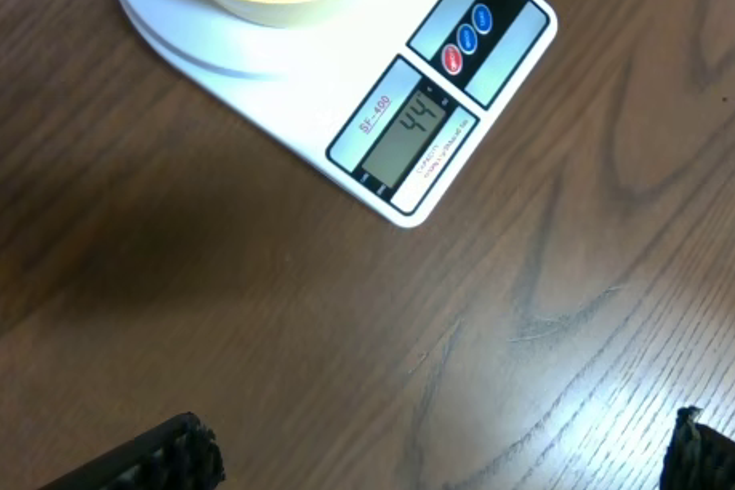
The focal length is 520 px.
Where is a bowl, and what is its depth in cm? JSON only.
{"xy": [298, 12], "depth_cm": 22.3}
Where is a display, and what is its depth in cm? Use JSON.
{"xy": [407, 133], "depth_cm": 27.5}
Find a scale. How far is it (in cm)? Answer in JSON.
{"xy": [380, 88], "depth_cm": 27.1}
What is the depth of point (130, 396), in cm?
26.8
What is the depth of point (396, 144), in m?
0.274
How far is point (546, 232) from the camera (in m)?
0.302
